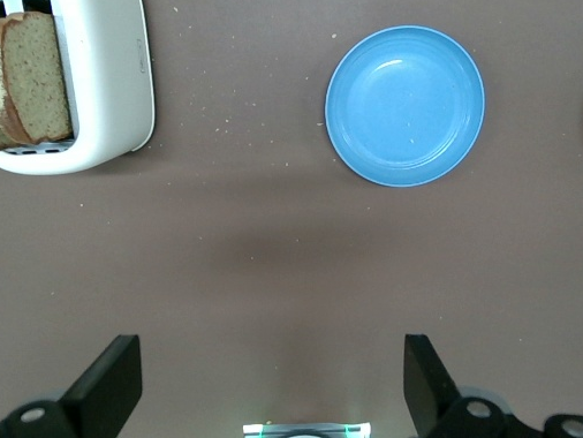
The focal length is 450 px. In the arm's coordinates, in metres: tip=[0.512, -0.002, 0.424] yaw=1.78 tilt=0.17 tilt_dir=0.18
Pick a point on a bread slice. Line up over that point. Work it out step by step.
Bread slice: pixel (20, 55)
Going straight down, the gripper lands at: (295, 137)
Offset right in the image ≈ -0.212 m
Offset up in the image ≈ 0.108 m
Image right, in the arm's axes = (cos(yaw), sin(yaw)) = (cos(1.78), sin(1.78)) = (-0.208, 0.978)
Image up, in the arm's axes = (-sin(yaw), cos(yaw)) = (-0.978, -0.208)
Move = offset right * image right + offset up * image up = -0.212 * (-0.208, 0.978) + 0.108 * (-0.978, -0.208) = (-0.062, -0.230) m
Goal = tip + move = (0.512, -0.002) + (-0.062, -0.230) = (0.450, -0.232) m
Distance to move = sqrt((-0.062)^2 + (-0.230)^2) = 0.238 m
Lined up before moving (within 0.02 m)? 0.238 >= 0.02, so no
